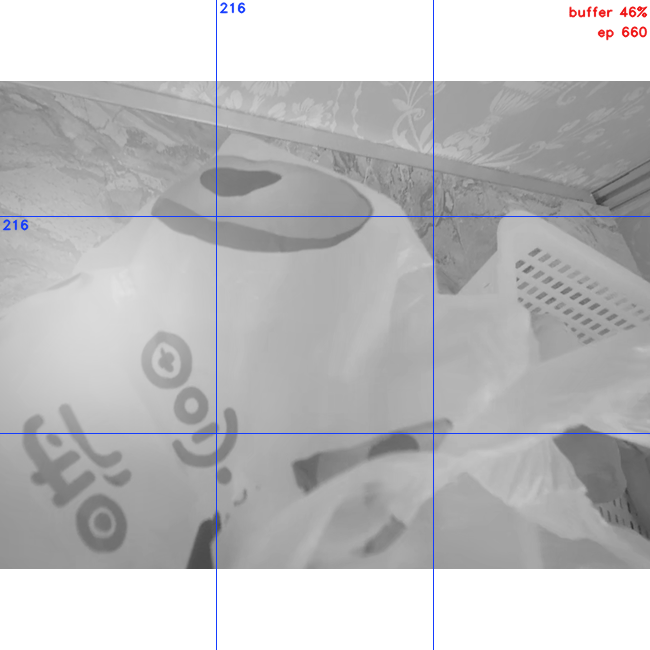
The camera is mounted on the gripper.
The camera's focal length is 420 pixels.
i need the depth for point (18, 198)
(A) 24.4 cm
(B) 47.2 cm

A

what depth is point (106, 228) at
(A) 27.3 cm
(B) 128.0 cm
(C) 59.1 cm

A

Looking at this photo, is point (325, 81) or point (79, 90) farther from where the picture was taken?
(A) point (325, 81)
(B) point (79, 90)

A

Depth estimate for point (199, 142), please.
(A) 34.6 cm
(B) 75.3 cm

A

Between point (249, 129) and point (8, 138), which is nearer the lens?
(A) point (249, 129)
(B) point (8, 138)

B

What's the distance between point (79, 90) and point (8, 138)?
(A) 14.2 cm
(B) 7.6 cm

B

